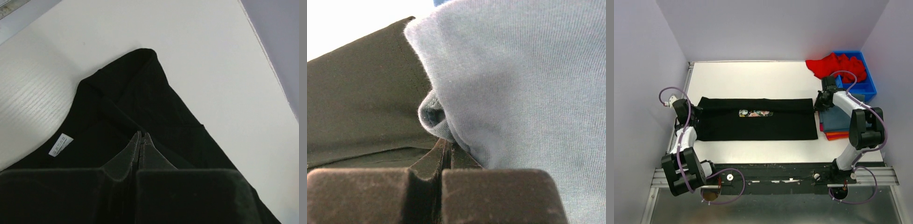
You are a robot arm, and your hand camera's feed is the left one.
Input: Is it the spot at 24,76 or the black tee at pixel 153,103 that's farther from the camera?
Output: black tee at pixel 153,103
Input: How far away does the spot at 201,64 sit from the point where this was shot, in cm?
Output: 33.4
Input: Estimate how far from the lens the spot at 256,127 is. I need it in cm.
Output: 44.0
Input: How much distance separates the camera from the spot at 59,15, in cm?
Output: 20.5
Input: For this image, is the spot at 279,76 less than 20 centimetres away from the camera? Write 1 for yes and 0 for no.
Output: 0
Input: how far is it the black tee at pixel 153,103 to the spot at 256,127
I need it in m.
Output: 0.311
